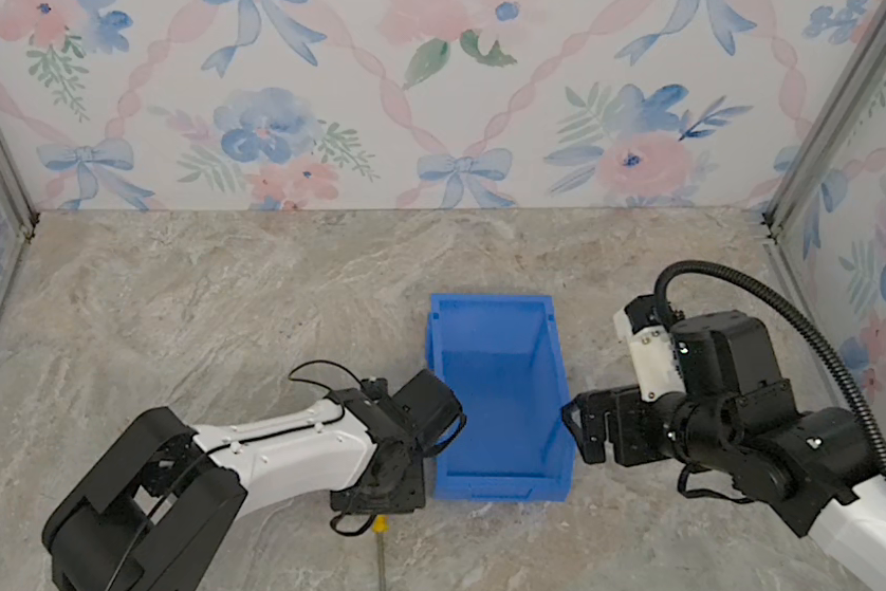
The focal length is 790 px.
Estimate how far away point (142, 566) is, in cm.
48.3
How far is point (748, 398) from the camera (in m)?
0.577
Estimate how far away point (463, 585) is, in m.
0.877
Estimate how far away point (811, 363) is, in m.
1.072
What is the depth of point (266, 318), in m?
1.104
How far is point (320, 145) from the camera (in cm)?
116.7
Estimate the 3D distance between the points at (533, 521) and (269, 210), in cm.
61.8
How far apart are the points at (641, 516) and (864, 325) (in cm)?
43.7
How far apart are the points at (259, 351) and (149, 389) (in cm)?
15.1
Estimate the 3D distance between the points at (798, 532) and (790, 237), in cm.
84.3
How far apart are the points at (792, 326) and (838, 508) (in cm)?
11.9
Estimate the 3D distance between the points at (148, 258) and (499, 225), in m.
0.535
